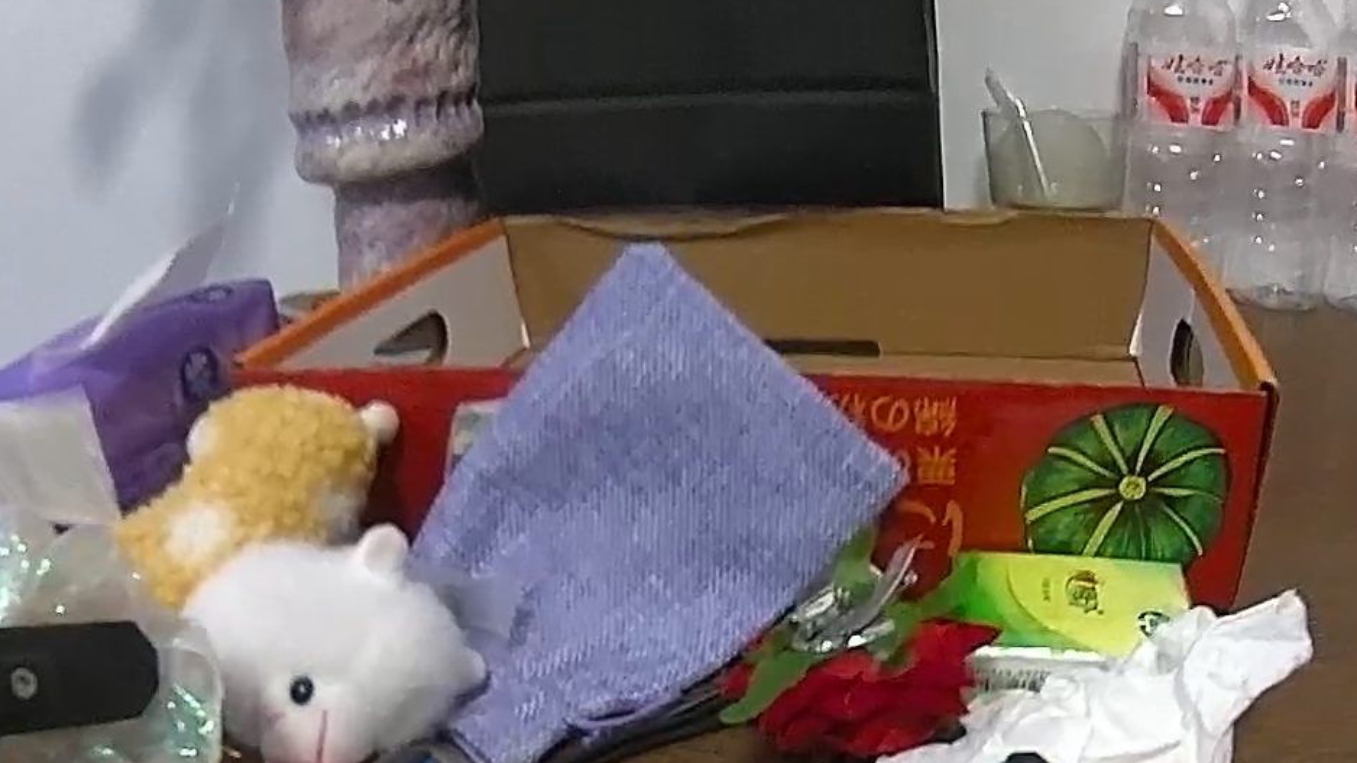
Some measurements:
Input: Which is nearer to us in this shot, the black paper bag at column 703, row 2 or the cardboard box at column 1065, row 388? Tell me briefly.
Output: Pretty sure it's the cardboard box.
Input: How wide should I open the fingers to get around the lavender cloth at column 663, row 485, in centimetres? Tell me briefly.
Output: I'd say 11.2 cm.
